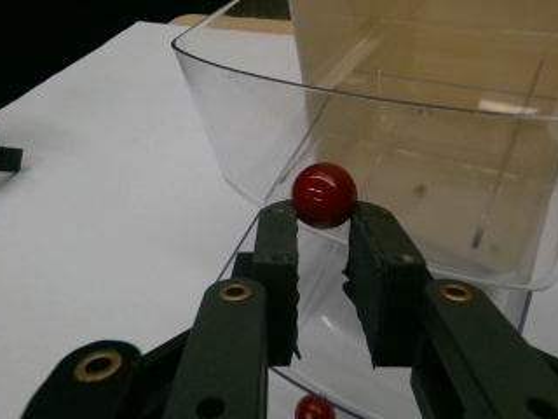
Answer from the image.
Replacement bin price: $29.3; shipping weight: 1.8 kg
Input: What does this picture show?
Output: A dark robotic gripper has its two jaws on either side of a shiny red ball, with clear plastic containers on a white surface behind it.
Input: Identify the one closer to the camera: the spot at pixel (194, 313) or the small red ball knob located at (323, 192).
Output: The small red ball knob located at (323, 192).
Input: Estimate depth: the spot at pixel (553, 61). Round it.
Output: 0.24 metres.
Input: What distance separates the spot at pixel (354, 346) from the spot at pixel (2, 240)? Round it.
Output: 0.30 metres.
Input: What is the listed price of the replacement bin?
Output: The replacement bin is listed at $29.3.
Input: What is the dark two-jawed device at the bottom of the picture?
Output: A gripper
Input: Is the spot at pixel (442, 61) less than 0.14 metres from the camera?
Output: No.
